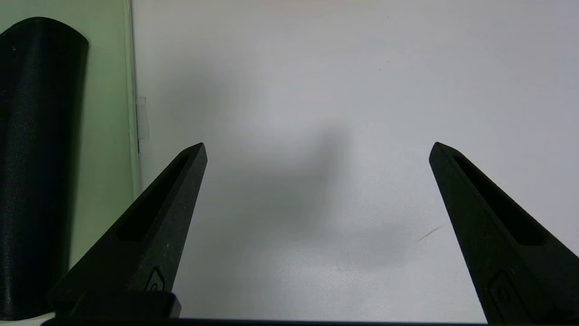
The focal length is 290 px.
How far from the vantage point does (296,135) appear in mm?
216

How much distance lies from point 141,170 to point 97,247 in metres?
0.152

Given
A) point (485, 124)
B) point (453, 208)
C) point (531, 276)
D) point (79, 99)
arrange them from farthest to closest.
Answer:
point (485, 124), point (79, 99), point (453, 208), point (531, 276)

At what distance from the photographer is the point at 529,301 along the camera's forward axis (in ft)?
0.211

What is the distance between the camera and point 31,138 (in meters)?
0.169

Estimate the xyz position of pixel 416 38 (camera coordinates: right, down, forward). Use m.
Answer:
(0.098, -0.100, 0.230)

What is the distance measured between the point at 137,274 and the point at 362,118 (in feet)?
0.612

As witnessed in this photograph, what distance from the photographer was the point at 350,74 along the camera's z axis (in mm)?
223

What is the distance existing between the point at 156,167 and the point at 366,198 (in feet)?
0.497

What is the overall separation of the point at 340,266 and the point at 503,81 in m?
0.191

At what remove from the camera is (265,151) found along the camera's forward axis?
0.700 feet

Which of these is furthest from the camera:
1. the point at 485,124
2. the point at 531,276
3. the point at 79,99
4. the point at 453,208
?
the point at 485,124

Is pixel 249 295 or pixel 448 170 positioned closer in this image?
pixel 448 170

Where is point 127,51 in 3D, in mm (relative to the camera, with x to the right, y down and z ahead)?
(-121, -83, 215)

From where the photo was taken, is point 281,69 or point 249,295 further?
point 281,69

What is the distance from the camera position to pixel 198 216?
205mm

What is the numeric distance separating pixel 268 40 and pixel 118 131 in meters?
0.130

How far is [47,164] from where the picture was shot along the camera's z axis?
0.573 ft

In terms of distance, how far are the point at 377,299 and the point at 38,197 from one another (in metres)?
0.223

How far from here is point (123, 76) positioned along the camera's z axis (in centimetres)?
21.4

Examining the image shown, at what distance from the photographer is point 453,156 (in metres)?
0.104

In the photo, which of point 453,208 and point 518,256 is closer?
point 518,256

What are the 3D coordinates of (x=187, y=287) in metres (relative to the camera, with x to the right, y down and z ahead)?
(-0.071, 0.084, 0.199)
